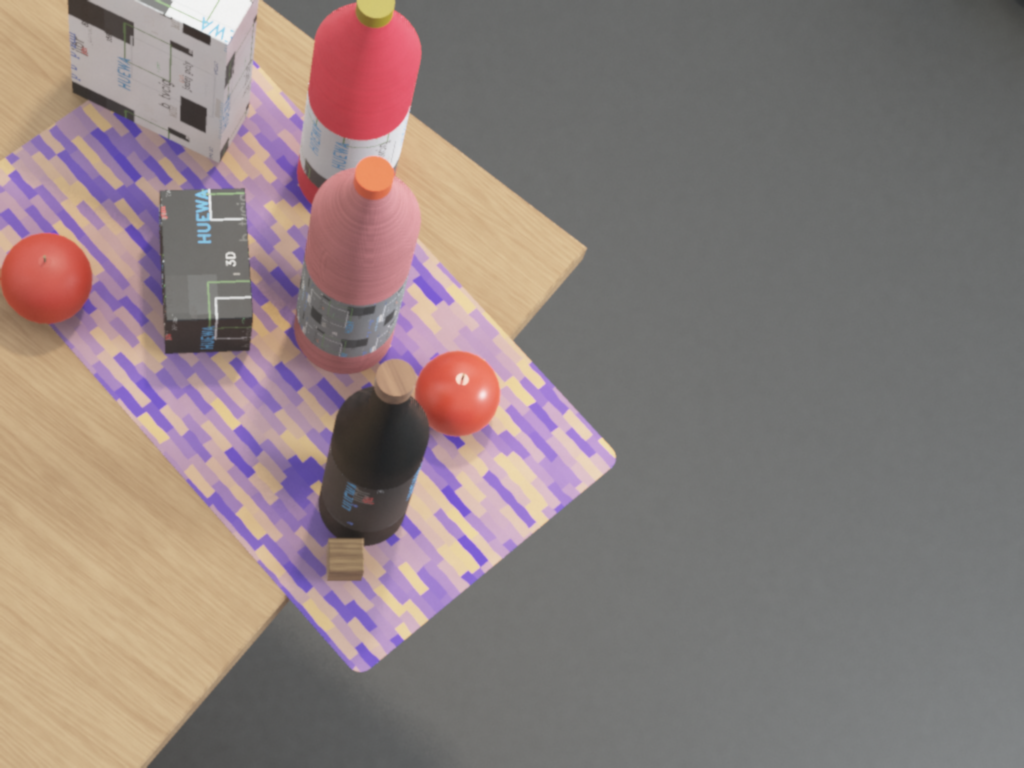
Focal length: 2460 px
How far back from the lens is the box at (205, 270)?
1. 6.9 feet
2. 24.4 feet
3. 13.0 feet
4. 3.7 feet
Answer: 1. 6.9 feet
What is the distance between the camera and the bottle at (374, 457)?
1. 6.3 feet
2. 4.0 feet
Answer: 1. 6.3 feet
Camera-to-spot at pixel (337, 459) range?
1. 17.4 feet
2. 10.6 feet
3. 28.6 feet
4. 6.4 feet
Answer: 4. 6.4 feet
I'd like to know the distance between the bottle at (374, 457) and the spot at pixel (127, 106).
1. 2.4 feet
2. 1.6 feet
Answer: 2. 1.6 feet
